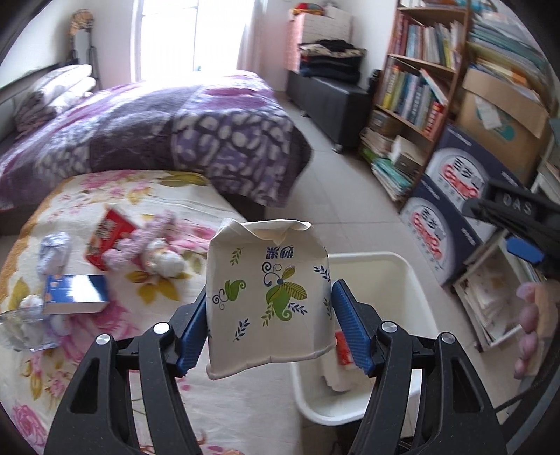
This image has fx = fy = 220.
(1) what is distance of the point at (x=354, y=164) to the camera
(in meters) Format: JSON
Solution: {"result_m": 1.111}
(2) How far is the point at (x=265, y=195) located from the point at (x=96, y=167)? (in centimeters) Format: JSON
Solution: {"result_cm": 45.7}
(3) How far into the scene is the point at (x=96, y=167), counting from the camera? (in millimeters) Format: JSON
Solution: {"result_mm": 394}
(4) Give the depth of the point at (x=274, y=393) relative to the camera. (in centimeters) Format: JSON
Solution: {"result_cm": 17.4}
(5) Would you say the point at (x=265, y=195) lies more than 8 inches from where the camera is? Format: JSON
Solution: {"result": true}
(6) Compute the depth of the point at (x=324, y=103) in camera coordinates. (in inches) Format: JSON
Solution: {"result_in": 46.4}
